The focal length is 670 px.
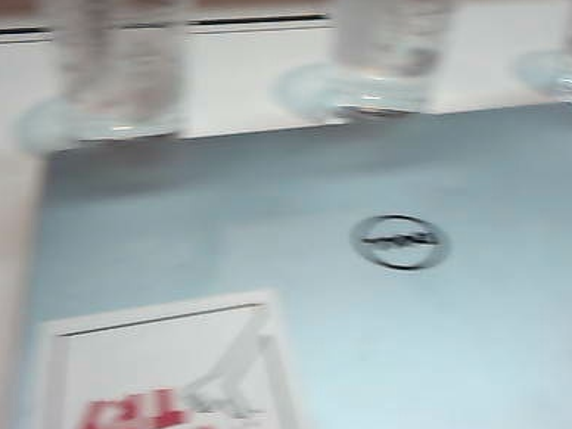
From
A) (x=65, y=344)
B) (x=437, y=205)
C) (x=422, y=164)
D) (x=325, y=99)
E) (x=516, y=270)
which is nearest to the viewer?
(x=65, y=344)

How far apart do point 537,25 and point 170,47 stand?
0.39 m

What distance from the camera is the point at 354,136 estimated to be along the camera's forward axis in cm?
39.2

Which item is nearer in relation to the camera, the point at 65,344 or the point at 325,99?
the point at 65,344

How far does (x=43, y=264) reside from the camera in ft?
0.95

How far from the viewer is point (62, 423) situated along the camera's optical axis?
8.83 inches

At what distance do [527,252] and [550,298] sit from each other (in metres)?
0.03

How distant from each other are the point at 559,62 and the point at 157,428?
456 millimetres

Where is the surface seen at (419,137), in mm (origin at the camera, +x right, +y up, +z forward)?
(78, 45, 392)

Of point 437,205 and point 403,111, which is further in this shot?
point 403,111

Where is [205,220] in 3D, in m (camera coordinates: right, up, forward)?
(-0.038, -0.003, 0.320)

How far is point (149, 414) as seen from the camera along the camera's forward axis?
8.97 inches

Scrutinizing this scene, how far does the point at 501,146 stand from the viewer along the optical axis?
38.6 cm

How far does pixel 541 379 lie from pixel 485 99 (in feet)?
0.92

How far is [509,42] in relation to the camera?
0.57 metres

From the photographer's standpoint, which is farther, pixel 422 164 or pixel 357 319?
pixel 422 164

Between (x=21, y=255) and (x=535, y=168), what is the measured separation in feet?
0.89

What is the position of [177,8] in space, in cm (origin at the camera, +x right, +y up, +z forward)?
(-5.6, 10.6, 34.5)

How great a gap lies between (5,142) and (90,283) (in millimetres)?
178

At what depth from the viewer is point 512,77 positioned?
0.51 metres

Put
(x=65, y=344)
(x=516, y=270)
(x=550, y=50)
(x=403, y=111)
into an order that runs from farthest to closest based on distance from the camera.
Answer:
(x=550, y=50)
(x=403, y=111)
(x=516, y=270)
(x=65, y=344)

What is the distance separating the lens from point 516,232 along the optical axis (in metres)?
0.32

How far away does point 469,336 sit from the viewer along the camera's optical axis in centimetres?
26.3
